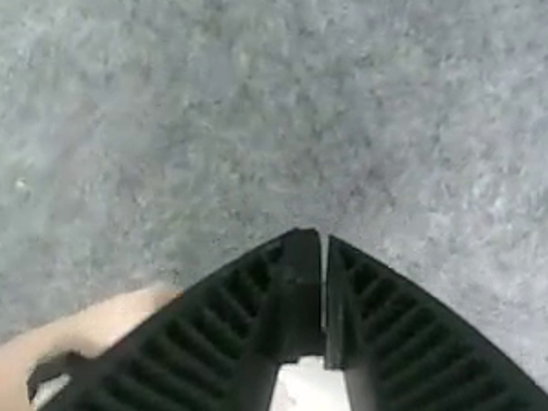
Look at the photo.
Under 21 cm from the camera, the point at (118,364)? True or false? true
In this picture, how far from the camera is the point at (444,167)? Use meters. It's 0.212 m away.
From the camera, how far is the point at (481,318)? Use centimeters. 23.2 cm from the camera.
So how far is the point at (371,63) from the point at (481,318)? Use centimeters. Looks like 8.1 cm.
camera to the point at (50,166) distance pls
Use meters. Somewhere near 0.228 m.
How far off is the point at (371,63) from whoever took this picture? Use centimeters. Roughly 20.3 cm.
